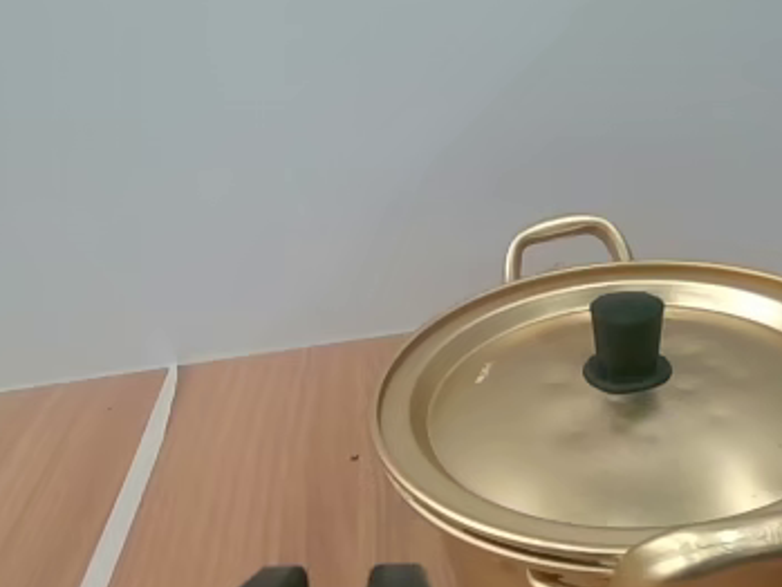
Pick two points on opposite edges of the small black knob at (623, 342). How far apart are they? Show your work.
True span ≈ 3.0 cm
Edges: (617, 294), (630, 390)
Span in pixels = √((630 − 617)² + (390 − 294)²) = 97 px
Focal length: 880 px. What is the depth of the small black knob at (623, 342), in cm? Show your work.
Depth = focal length × true span ÷ span in pixels = 880 × 3.0 ÷ 97 = 27.2 cm
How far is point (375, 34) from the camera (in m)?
0.41
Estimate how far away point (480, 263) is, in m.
0.48
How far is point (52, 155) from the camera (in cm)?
44.0
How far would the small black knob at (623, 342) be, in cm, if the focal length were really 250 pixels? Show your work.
Depth = focal length × true span ÷ span in pixels = 250 × 3.0 ÷ 97 = 7.7 cm
